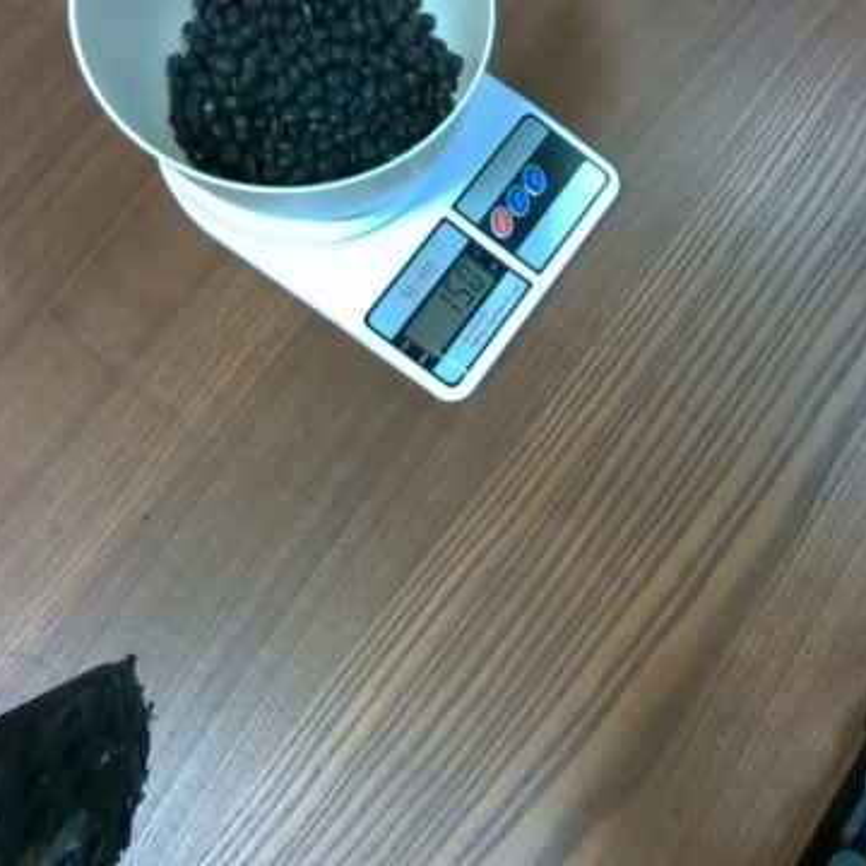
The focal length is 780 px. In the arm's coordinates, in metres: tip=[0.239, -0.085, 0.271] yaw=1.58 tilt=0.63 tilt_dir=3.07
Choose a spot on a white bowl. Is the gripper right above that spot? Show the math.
White bowl: pixel (126, 39)
Where the gripper would land: (487, 603)
Offset right in the picture ≈ -0.159 m
Offset up in the picture ≈ 0.234 m
Picture right, in the arm's axes = (cos(yaw), sin(yaw)) = (cos(1.58), sin(1.58)) = (-0.009, 1.000)
Picture up, in the arm's axes = (-sin(yaw), cos(yaw)) = (-1.000, -0.009)
Move = offset right * picture right + offset up * picture up = -0.159 * (-0.009, 1.000) + 0.234 * (-1.000, -0.009) = (-0.233, -0.161) m
New position = tip + move = (0.239, -0.085) + (-0.233, -0.161) = (0.006, -0.246) m
Distance to move = sqrt((-0.233)^2 + (-0.161)^2) = 0.283 m
Lined up (within 0.02 m)? 0.283 >= 0.02, so no
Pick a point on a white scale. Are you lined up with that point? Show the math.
White scale: pixel (431, 285)
Where the gripper would land: (487, 603)
Offset right in the picture ≈ -0.031 m
Offset up in the picture ≈ 0.152 m
Picture right, in the arm's axes = (cos(yaw), sin(yaw)) = (cos(1.58), sin(1.58)) = (-0.009, 1.000)
Picture up, in the arm's axes = (-sin(yaw), cos(yaw)) = (-1.000, -0.009)
Move = offset right * picture right + offset up * picture up = -0.031 * (-0.009, 1.000) + 0.152 * (-1.000, -0.009) = (-0.152, -0.032) m
New position = tip + move = (0.239, -0.085) + (-0.152, -0.032) = (0.087, -0.117) m
Distance to move = sqrt((-0.152)^2 + (-0.032)^2) = 0.155 m
Lined up (within 0.02 m)? 0.155 >= 0.02, so no
